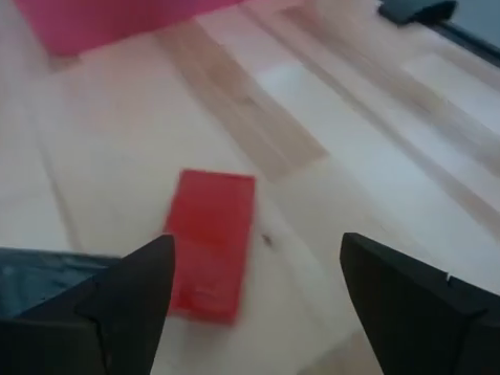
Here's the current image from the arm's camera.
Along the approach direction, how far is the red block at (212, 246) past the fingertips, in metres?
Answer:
0.023 m
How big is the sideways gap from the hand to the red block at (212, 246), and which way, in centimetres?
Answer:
1.8 cm left
